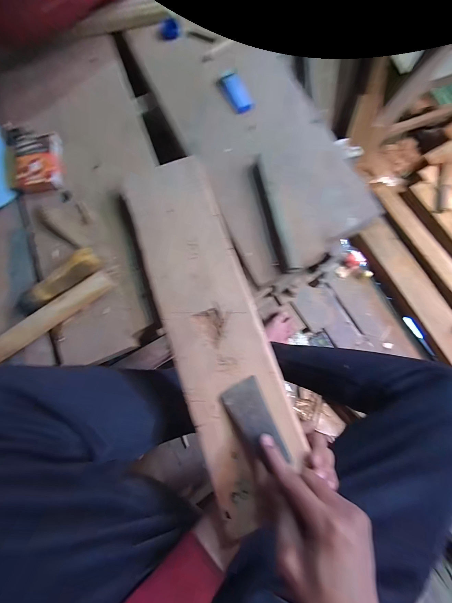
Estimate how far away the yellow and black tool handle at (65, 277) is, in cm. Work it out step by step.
Opposite edges: (16, 307), (96, 255)
Real size ≈ 13.0 cm
Size in pixels = √((96 - 16)² + (307 - 255)²) = 95 px
Focal length ≈ 250 px
Distance from the camera = focal length · real size / size in pixels = 250 · 13.0 / 95 = 34.2 cm
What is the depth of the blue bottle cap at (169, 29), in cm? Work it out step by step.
Opposite edges: (170, 17), (170, 41)
Real size ≈ 4.1 cm
Size in pixels = 41 - 17 = 24 px
Distance from the camera = focal length · real size / size in pixels = 250 · 4.1 / 24 = 42.7 cm
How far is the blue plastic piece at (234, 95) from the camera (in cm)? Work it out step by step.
Opposite edges: (224, 74), (248, 111)
Real size ≈ 7.3 cm
Size in pixels = √((248 - 224)² + (111 - 74)²) = 44 px
Distance from the camera = focal length · real size / size in pixels = 250 · 7.3 / 44 = 41.5 cm
